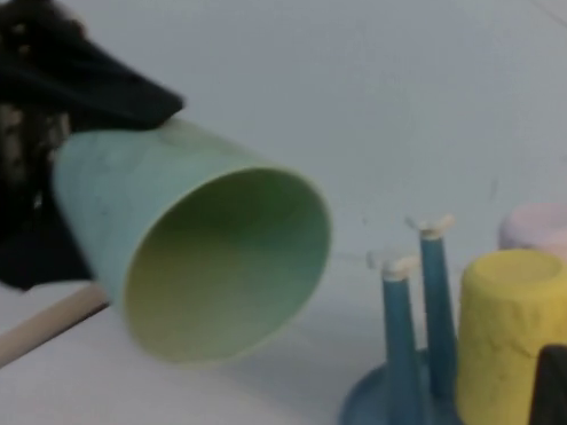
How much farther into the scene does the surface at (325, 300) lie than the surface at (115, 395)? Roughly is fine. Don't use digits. Ten centimetres
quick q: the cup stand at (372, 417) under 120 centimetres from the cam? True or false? True
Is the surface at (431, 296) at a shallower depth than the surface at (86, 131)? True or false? False
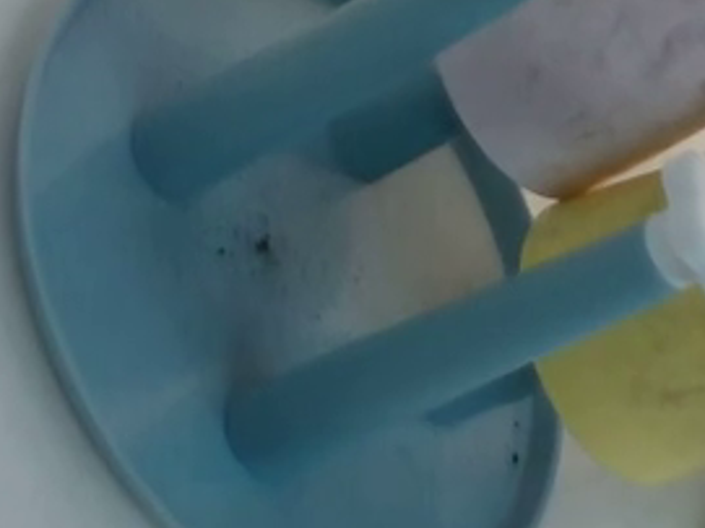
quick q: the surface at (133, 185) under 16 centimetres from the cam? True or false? False
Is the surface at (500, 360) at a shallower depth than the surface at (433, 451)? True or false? True
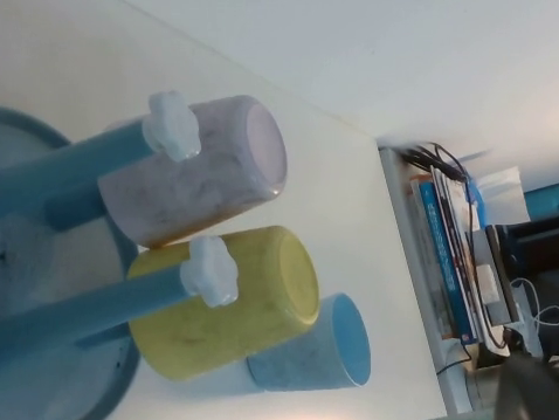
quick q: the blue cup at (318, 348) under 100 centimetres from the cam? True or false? True
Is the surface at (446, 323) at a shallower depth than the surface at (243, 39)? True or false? False
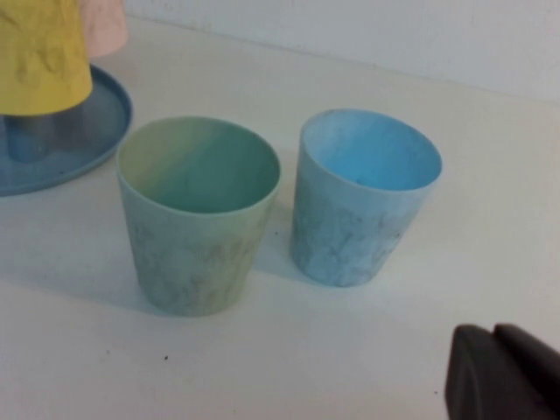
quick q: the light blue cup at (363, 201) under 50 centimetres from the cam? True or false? True
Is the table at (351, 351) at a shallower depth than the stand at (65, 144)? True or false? True
